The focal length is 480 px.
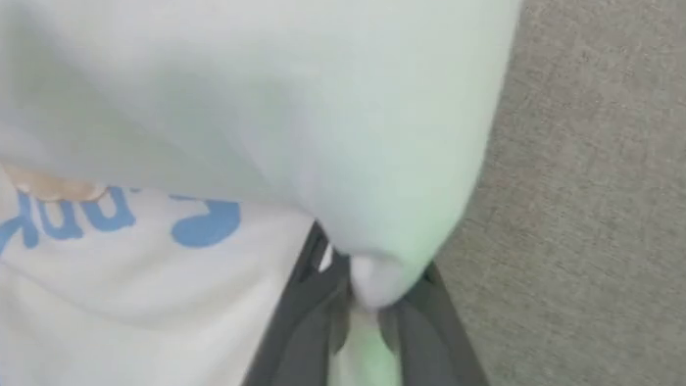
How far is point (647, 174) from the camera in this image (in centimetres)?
15.9

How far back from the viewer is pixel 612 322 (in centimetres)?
15.1

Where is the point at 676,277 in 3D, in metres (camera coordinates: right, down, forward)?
(0.109, 0.028, 0.155)

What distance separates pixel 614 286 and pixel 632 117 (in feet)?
0.191

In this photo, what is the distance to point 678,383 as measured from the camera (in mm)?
151

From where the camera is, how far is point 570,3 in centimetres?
16.6

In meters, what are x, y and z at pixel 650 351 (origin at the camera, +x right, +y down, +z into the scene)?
(0.096, 0.050, 0.151)

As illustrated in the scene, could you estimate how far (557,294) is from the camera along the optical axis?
0.494ft

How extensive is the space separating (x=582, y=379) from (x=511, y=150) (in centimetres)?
7.3

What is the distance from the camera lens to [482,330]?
0.148 metres

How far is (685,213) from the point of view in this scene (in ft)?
0.520

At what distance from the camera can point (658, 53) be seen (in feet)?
0.549

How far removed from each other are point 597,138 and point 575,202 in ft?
0.079

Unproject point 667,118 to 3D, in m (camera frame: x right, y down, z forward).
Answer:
(0.115, -0.026, 0.163)

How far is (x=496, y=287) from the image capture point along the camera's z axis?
0.149m
